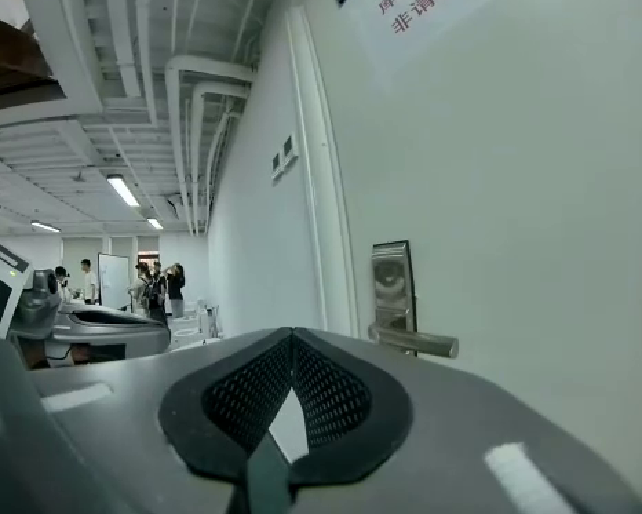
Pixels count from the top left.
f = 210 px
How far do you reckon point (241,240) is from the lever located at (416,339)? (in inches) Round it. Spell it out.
forty-seven inches
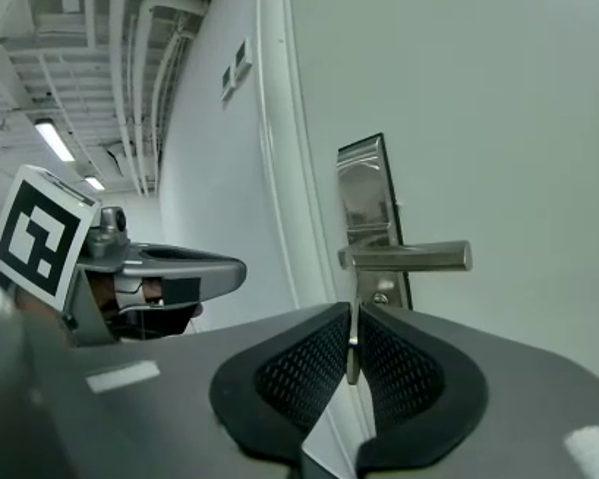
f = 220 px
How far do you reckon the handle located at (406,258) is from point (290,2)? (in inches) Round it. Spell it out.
nineteen inches
